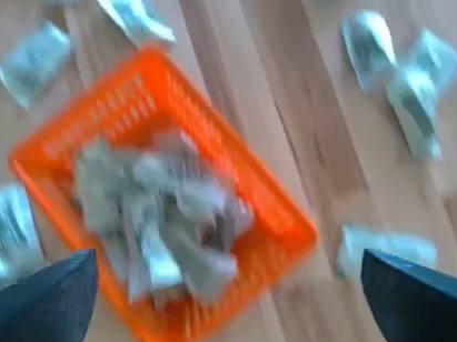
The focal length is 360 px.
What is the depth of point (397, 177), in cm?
25.2
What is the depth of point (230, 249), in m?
0.249
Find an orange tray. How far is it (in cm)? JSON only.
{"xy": [143, 100], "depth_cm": 24.7}
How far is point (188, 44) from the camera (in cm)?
27.2
